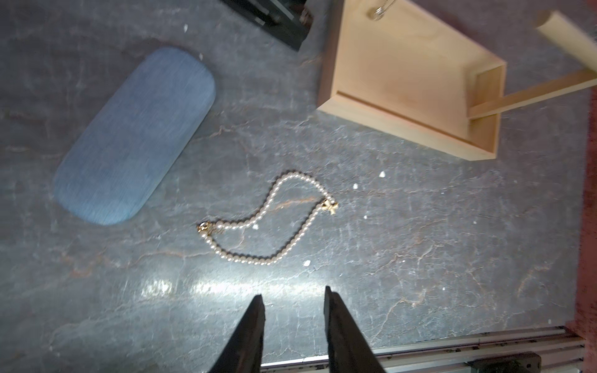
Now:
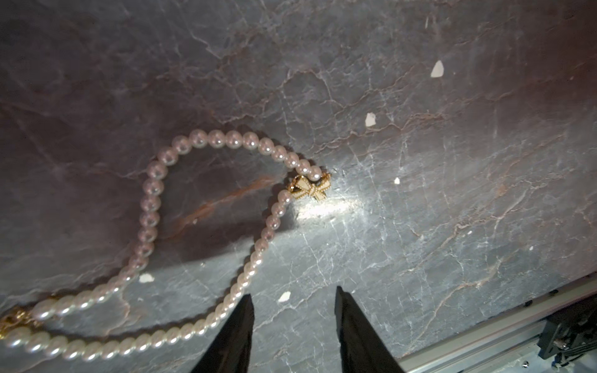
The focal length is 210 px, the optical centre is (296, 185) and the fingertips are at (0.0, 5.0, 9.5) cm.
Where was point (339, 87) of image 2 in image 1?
[344, 171]
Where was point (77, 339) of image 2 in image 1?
[217, 248]
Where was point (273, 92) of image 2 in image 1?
[322, 166]
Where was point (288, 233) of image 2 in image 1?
[315, 226]
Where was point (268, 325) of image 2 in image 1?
[295, 279]
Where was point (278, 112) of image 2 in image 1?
[322, 173]
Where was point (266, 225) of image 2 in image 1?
[308, 218]
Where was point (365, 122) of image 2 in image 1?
[353, 187]
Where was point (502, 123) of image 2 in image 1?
[413, 204]
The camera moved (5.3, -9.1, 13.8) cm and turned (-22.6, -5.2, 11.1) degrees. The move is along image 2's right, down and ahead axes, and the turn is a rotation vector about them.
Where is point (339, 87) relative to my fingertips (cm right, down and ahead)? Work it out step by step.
Same point in image 1: (344, 171)
Lens distortion: small, but non-square pixels can throw off triangulation
Depth ≈ 10.7 cm
Right of the camera ≈ 2.2 cm
Down from the camera ≈ -4.7 cm
From the fingertips = (right, down, depth) - fingertips = (2.2, -4.7, 10.7) - (0.0, 5.0, 9.5) = (2.2, -9.7, 1.2) cm
Between the fingers? no
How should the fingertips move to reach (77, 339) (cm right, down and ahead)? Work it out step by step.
Same point in image 1: (217, 248)
Lens distortion: small
Corrected for the turn = (217, 248) rotated by (22.6, 5.2, -11.1) degrees = (246, 174)
Parallax in x = 246 - 77 = 169 px
Pixels from centre = 246 - 296 = -50 px
Depth = (focal length × move right - pixels from centre × move ahead) / parallax = (210 × 5.3 - (-50) × 13.8) / 169 = (1113 - (-690)) / 169 = 1803 / 169 = 10.7 cm
Right of the camera ≈ -11.2 cm
Down from the camera ≈ 7.4 cm
From the fingertips = (right, down, depth) - fingertips = (-11.2, 7.4, 10.7) - (0.0, 5.0, 9.5) = (-11.2, 2.4, 1.2) cm
Between the fingers? no
